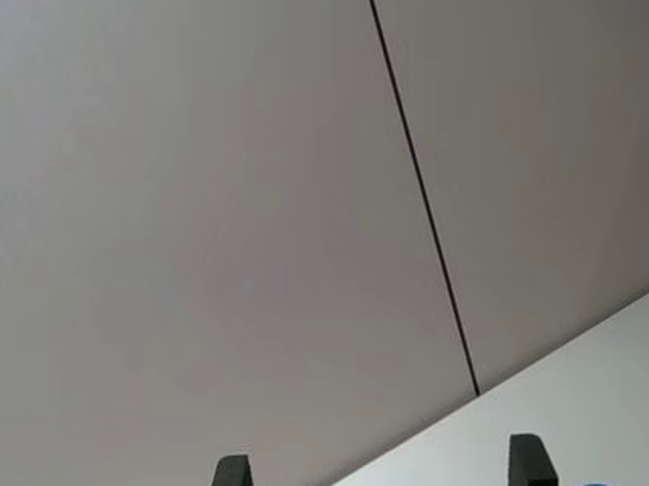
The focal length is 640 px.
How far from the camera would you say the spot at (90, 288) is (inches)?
17.9
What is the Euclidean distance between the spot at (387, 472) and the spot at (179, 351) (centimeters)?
20.1
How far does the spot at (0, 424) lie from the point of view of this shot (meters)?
0.442
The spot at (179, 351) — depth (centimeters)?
48.6
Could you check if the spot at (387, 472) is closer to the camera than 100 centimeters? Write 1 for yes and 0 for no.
1
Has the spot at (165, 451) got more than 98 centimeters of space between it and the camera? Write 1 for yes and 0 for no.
0
